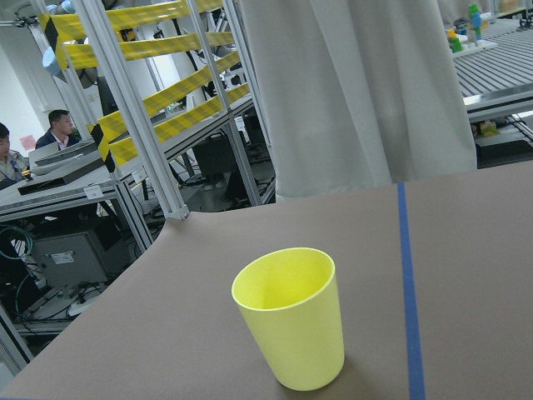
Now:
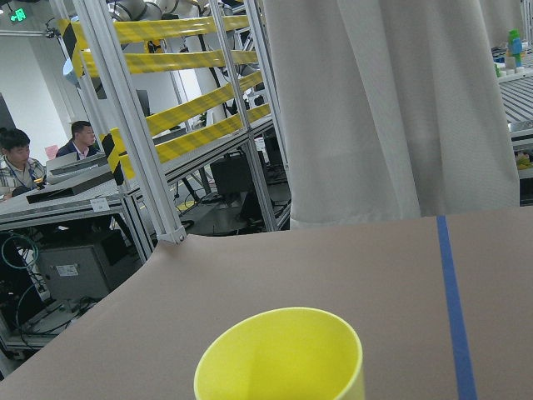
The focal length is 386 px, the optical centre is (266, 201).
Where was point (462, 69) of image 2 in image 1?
[422, 51]
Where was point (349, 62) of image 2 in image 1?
[321, 47]
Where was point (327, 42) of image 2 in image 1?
[301, 29]
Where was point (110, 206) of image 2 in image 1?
[103, 193]
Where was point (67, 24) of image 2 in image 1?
[47, 19]
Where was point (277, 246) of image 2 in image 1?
[269, 216]
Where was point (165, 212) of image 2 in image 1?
[170, 192]
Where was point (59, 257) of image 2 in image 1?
[53, 245]
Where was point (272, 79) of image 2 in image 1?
[250, 63]
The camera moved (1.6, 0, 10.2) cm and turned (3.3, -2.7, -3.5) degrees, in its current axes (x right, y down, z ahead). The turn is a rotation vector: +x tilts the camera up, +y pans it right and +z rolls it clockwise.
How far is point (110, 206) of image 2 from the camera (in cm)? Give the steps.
Same point in image 1: (103, 193)
Lens distortion: small
Corrected for the turn = (103, 193) rotated by (-3.3, 2.7, 3.5) degrees = (124, 206)
Parallax in x = 124 - 110 = 14 px
Pixels from centre = 124 - 266 = -142 px
Depth = (focal length × move right - pixels from centre × move ahead) / parallax = (386 × 1.6 - (-142) × 10.2) / 14 = (617.6 - (-1448.4)) / 14 = 2066 / 14 = 147.6 cm
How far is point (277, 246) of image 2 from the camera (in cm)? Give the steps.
Same point in image 1: (269, 216)
Lens distortion: small
Corrected for the turn = (269, 216) rotated by (-3.3, 2.7, 3.5) degrees = (286, 239)
Parallax in x = 286 - 277 = 9 px, too small to triangulate
Estimated depth ≈ 52.6 cm
